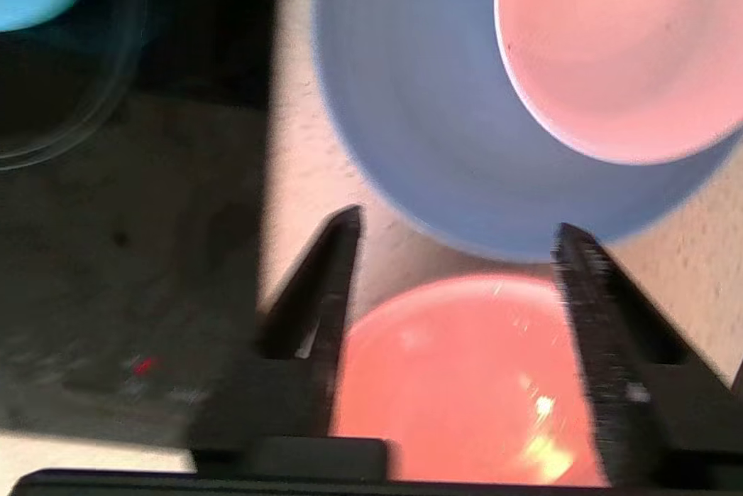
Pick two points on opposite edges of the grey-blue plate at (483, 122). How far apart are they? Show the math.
Actual span ≈ 18.2 cm
Edge pixels: (313, 26), (655, 220)
Span in the image = sqrt((655 - 313)^2 + (220 - 26)^2) = 393 px
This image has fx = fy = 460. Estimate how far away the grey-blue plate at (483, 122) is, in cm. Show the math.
Distance from the camera = focal length * actual span / span in the image = 460 * 18.2 / 393 = 21.3 cm
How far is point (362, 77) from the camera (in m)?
0.215
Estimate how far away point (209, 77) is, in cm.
22.7
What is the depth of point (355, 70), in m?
0.213
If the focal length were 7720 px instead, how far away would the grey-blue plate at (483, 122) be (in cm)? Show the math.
Distance from the camera = focal length * actual span / span in the image = 7720 * 18.2 / 393 = 357.5 cm
